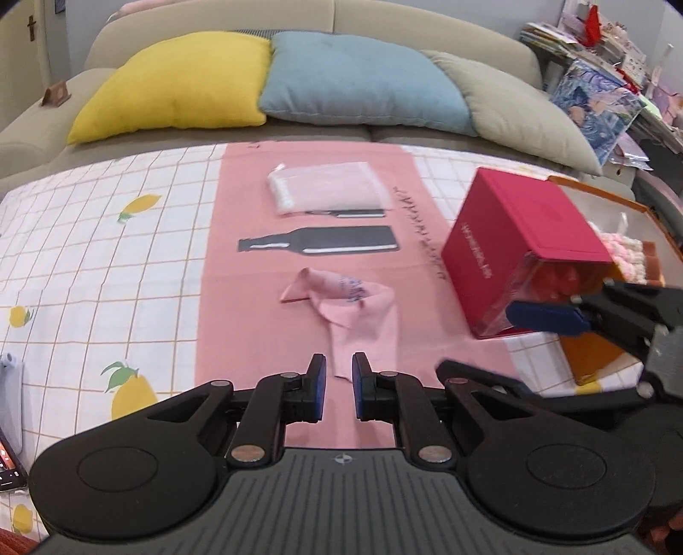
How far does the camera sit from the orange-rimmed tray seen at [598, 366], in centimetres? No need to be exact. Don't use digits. Twenty-three centimetres
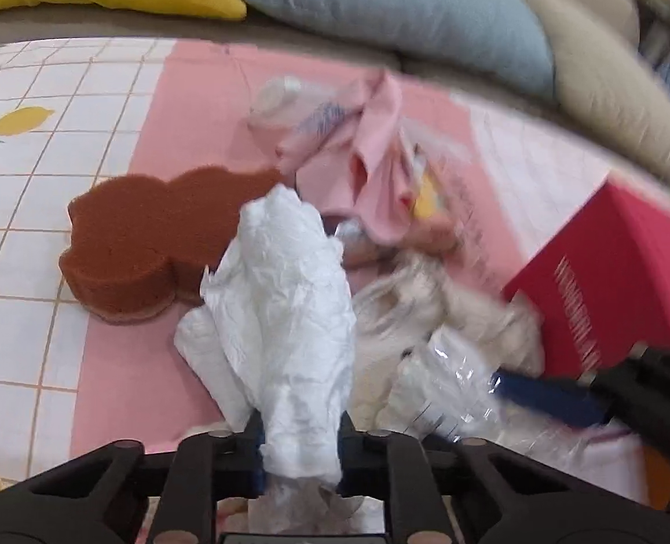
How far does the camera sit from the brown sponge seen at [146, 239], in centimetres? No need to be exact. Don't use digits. Nineteen centimetres
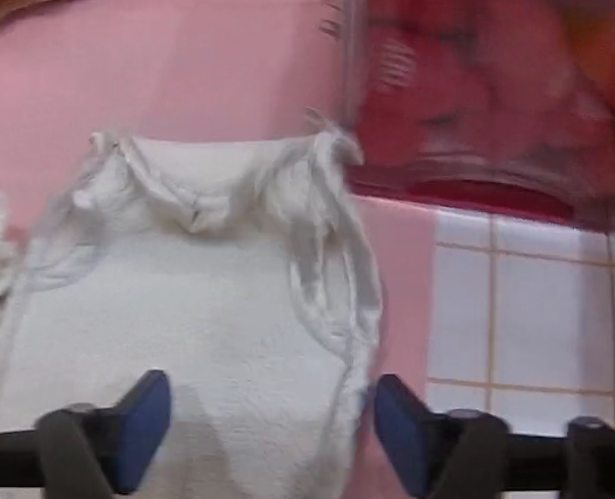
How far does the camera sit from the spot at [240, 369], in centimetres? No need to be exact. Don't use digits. Seventeen centimetres
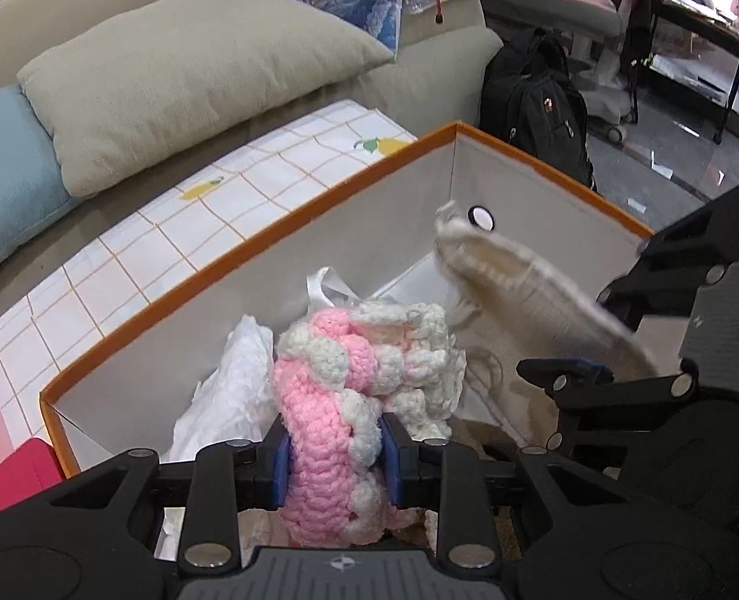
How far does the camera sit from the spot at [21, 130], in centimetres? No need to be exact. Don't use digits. Thirty-nine centimetres
